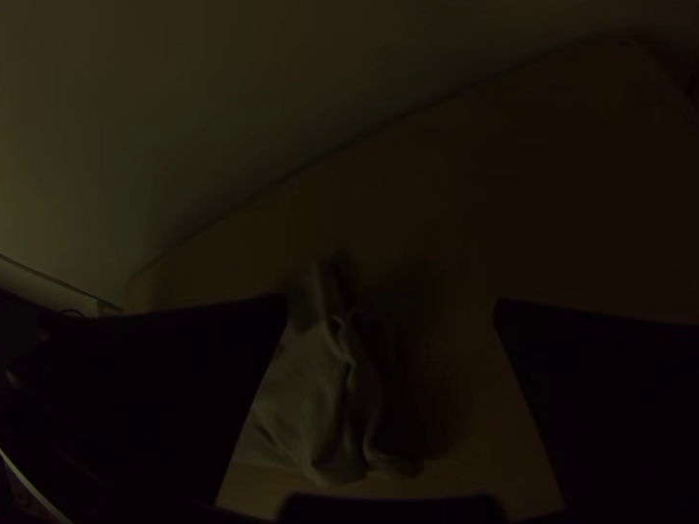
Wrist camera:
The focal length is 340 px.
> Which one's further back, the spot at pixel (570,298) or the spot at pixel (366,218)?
the spot at pixel (366,218)
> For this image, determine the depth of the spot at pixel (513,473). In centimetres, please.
21.8 centimetres
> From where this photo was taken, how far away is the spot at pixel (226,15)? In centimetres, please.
25.7 centimetres
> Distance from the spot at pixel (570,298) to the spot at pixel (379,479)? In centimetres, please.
24.9 centimetres
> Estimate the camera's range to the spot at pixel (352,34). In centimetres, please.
29.9 centimetres
